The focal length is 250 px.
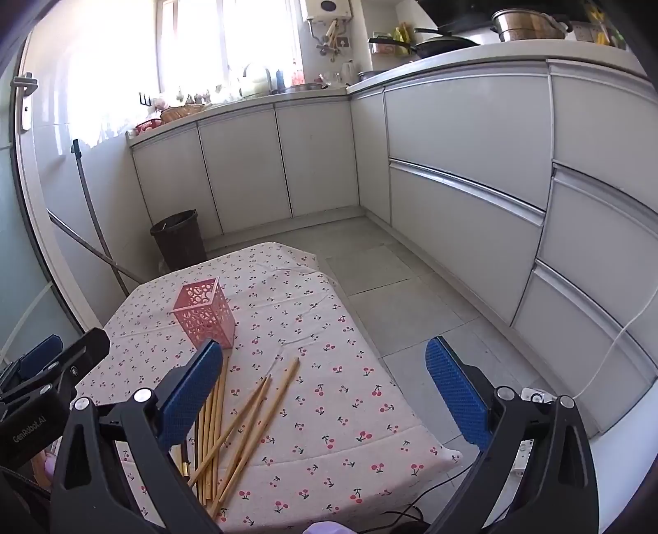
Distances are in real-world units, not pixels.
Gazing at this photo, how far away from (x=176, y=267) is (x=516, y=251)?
1299mm

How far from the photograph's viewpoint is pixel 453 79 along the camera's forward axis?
0.462 metres

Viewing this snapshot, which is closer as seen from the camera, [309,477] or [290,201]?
[309,477]

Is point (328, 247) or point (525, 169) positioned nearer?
point (525, 169)

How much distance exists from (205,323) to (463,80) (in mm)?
791

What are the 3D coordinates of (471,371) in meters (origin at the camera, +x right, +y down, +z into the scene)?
(0.055, 0.038, 0.079)

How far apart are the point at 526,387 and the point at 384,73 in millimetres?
1119

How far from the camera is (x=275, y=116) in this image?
1086 millimetres

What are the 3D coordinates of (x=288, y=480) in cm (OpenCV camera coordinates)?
(-4.0, 23.0, 20.7)

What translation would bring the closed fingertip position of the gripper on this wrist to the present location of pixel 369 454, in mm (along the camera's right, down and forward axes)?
(49, 168, 97)

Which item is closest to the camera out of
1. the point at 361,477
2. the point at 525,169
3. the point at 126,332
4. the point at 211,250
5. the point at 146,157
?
the point at 361,477

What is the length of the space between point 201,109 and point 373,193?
1095 millimetres

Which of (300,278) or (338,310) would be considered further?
(300,278)

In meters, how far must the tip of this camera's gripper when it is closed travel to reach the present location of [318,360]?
0.247

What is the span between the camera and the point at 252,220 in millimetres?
1341

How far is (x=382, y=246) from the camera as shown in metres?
1.183

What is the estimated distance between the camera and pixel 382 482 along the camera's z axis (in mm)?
194

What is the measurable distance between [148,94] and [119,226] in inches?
41.37

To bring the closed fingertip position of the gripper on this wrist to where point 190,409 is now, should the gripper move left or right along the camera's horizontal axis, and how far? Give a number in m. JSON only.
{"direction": "left", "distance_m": 0.050}

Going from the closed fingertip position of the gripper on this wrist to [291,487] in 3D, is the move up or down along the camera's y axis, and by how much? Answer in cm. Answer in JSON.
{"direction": "down", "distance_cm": 19.8}

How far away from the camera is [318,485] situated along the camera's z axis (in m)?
0.200

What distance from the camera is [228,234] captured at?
1.340m

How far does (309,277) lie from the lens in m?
0.552

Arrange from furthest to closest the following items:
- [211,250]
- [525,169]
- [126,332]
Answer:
[211,250] → [126,332] → [525,169]

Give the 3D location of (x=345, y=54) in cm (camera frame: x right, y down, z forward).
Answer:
(15.2, -159.1, 134.7)

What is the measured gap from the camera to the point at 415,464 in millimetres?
204

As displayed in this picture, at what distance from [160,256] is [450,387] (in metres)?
1.475
